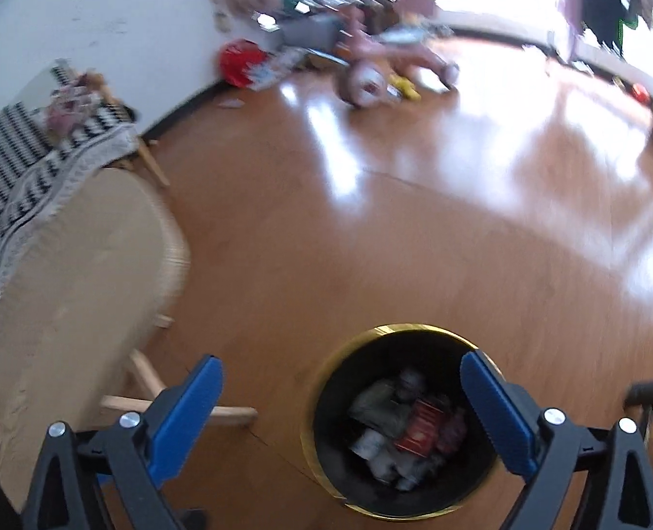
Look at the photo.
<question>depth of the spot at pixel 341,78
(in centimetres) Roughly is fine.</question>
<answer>111 cm or so.</answer>
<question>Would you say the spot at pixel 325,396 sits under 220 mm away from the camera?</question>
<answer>No.</answer>
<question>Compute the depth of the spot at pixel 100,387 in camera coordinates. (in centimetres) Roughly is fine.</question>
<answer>It's about 19 cm away.</answer>
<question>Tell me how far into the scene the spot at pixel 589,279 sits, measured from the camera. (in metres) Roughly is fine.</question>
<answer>Roughly 0.57 m from the viewpoint.</answer>
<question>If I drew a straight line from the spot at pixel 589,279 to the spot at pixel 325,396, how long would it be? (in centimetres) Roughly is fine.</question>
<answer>I get 74 cm.</answer>
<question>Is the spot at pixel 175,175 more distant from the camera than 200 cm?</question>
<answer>No.</answer>
